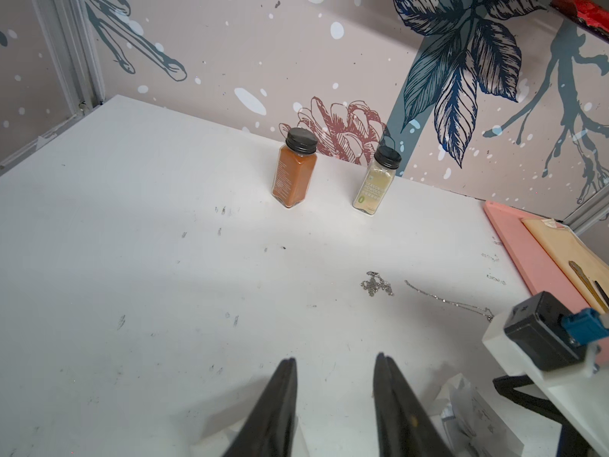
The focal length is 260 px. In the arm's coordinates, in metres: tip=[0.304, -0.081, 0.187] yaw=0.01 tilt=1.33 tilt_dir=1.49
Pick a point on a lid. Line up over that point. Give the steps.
Lid: pixel (302, 140)
Spot straight below the gripper: (262, 456)
Gap right in the picture ≈ -0.023 m, ignoring height (the point only appears right of the landing spot because of the viewpoint)
Gap up in the picture ≈ 0.291 m
Picture right, in the arm's axes = (cos(yaw), sin(yaw)) = (cos(0.01), sin(0.01)) = (1.000, 0.010)
Picture up, in the arm's axes = (-sin(yaw), cos(yaw)) = (-0.010, 1.000)
Move = gap right × picture right + gap up × picture up = -0.023 × (1.000, 0.010) + 0.291 × (-0.010, 1.000) = (-0.026, 0.291) m
Target = tip + move = (0.304, -0.081) + (-0.026, 0.291) = (0.278, 0.210) m
Distance to move = √((-0.026)² + 0.291²) = 0.292 m
Already lined up (within 0.02 m)? 0.292 ≥ 0.02, so no
